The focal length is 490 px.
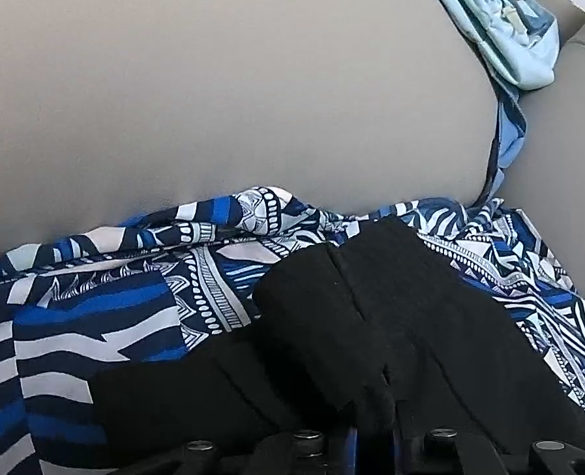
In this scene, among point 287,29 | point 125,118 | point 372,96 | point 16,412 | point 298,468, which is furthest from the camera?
point 372,96

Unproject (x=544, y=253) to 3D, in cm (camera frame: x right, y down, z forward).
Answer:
(27.0, 1.2, 48.5)

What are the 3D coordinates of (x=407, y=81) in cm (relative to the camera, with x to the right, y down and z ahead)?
(8.3, -12.1, 35.6)

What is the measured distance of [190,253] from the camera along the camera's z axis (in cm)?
23.0

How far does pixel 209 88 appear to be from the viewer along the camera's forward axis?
0.218 m

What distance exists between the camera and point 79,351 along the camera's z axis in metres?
0.165

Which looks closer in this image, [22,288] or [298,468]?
[298,468]

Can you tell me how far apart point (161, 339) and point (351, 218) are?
7.22 inches

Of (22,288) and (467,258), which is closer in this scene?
(22,288)

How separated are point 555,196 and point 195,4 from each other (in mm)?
456

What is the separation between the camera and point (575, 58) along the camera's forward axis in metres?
0.530

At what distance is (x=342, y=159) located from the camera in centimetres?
30.9

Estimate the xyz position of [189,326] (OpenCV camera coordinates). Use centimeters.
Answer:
(-4.3, 3.5, 19.8)

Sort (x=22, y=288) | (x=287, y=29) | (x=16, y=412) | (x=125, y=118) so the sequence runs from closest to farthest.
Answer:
(x=16, y=412), (x=22, y=288), (x=125, y=118), (x=287, y=29)

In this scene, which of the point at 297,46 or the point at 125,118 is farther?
the point at 297,46

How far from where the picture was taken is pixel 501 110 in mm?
503

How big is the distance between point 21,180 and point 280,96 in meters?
0.141

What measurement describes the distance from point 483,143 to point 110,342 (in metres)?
0.418

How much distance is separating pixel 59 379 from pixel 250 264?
0.117 meters

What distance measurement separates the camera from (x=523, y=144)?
20.28 inches

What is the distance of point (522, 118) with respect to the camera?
1.700ft

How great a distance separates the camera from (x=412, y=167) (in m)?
0.377

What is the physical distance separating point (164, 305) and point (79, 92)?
0.302ft
